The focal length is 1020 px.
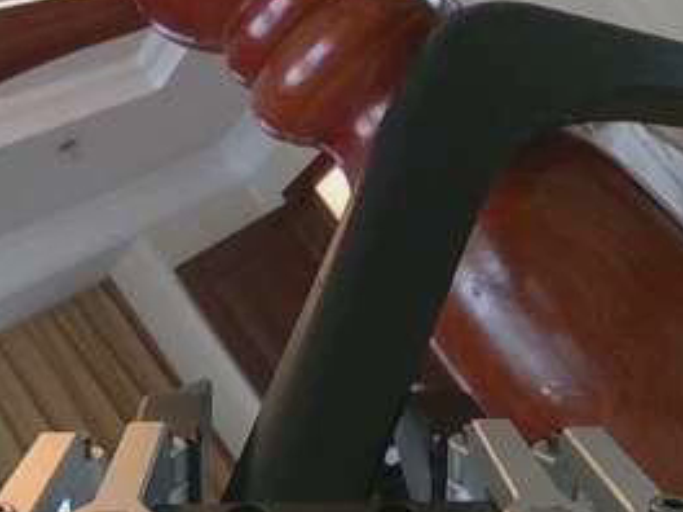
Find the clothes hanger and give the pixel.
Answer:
[500, 195]

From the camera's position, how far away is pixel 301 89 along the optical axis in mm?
292

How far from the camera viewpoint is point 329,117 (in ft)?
0.964

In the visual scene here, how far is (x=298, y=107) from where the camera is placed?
295mm

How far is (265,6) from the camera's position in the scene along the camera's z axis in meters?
0.293
